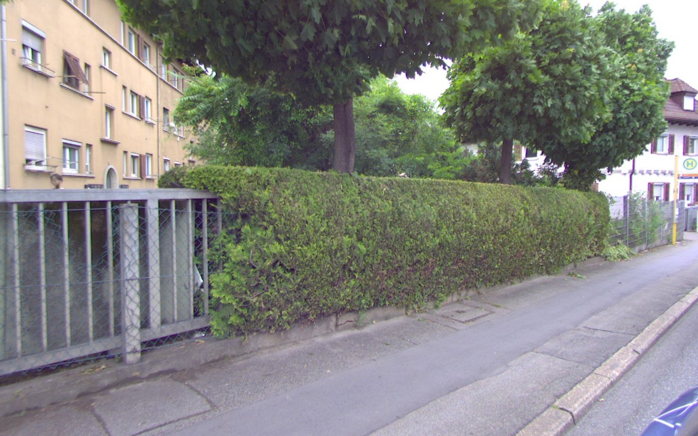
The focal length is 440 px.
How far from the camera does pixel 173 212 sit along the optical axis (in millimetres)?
3372

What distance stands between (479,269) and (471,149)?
8149 millimetres

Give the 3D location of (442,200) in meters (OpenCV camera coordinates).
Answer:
(1.17, -0.21, 5.65)

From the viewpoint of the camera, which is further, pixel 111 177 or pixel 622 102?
pixel 111 177

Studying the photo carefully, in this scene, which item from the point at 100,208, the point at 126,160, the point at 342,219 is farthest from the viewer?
the point at 126,160

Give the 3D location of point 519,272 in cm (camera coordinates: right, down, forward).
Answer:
(281, 86, 758)

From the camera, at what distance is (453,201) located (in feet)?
19.2

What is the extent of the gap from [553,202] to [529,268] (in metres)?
1.28

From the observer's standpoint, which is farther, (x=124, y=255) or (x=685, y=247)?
(x=685, y=247)

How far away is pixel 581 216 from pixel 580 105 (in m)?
2.90

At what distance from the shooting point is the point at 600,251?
35.8ft

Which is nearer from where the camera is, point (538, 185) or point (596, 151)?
point (538, 185)

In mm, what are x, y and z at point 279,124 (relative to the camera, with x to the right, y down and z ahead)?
(-2121, -2740, 13092)

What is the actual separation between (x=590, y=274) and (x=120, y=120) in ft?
62.5

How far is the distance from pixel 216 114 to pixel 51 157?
21.1ft

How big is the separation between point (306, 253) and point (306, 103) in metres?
1.73

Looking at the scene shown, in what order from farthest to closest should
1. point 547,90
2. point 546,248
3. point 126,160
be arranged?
point 126,160, point 546,248, point 547,90

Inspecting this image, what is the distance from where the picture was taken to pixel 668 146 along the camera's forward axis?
93.2 ft

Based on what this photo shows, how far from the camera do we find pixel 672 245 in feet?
54.3

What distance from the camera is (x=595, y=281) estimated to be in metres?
8.04

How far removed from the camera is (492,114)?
24.5 ft

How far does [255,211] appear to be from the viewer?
3.68m

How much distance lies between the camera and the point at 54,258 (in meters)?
2.84
